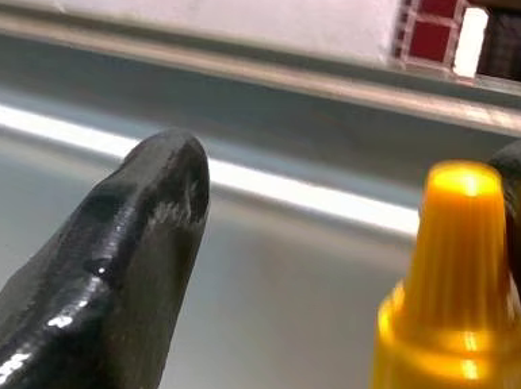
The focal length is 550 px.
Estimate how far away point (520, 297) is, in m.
0.089
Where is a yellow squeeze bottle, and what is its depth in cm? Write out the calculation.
Pixel: (456, 353)
Endpoints: (379, 310), (517, 310)
Span in pixels = 517 - 379 = 138 px
True span: about 2.2 cm
Depth = focal length * true span / span in pixels = 550 * 2.2 / 138 = 8.8 cm
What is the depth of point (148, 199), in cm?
7.1
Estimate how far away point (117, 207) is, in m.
0.069
